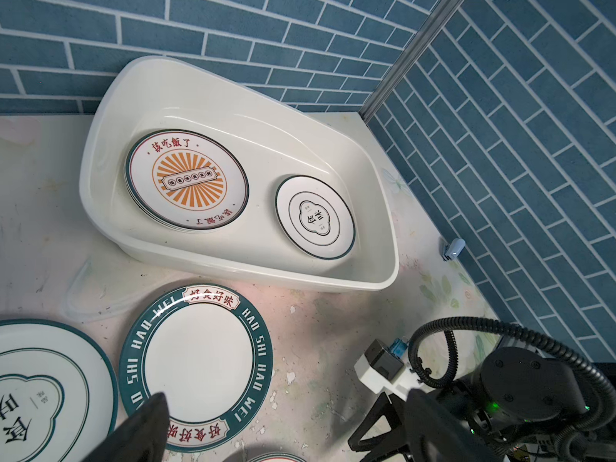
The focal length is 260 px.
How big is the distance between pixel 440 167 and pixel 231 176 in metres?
0.627

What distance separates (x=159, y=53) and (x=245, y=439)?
535 millimetres

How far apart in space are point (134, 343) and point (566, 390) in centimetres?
40.8

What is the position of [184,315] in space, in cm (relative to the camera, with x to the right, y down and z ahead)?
(-16.3, 10.4, 31.8)

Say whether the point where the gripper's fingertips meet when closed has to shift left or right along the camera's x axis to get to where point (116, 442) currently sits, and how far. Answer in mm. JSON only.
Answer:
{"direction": "left", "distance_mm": 42}

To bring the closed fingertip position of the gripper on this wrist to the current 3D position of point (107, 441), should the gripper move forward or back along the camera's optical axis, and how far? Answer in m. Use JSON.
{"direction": "back", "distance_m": 0.028}

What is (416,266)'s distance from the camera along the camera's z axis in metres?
0.636

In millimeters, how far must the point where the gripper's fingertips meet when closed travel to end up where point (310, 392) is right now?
319

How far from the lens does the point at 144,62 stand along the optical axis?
0.375 metres

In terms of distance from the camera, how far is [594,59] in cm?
57.7

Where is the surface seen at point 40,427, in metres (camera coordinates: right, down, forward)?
(-0.254, 0.172, 0.208)

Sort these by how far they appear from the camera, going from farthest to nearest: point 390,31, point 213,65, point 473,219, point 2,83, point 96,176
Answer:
point 473,219, point 390,31, point 213,65, point 2,83, point 96,176

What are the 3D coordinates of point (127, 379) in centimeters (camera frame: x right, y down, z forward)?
(-19.7, 15.0, 25.4)

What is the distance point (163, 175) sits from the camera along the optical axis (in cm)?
38.2

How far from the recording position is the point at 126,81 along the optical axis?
13.67 inches

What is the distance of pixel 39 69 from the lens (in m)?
0.334

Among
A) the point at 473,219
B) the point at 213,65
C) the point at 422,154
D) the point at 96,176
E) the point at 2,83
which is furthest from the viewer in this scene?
the point at 422,154

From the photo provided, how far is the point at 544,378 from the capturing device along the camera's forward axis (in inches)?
8.88

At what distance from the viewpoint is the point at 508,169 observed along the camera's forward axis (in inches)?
27.32

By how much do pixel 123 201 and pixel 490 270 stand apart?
0.884m

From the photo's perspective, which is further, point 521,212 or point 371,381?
point 521,212

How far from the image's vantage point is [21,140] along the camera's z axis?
32.3 centimetres

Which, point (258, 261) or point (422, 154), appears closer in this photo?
point (258, 261)

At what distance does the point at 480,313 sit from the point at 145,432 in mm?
790

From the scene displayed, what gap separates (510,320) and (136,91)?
99.1 cm

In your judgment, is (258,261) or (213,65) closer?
(258,261)

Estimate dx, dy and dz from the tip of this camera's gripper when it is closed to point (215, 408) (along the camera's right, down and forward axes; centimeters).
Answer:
(-10.4, 14.2, 20.0)
